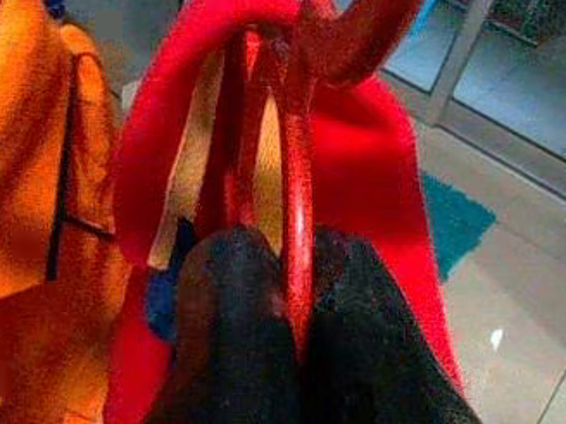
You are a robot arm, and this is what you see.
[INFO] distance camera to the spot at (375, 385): 0.065 m
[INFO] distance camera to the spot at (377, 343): 0.069 m
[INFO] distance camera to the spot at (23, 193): 0.238 m
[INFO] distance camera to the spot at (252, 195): 0.119 m
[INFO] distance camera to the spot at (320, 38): 0.072 m
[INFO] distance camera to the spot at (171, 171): 0.144 m
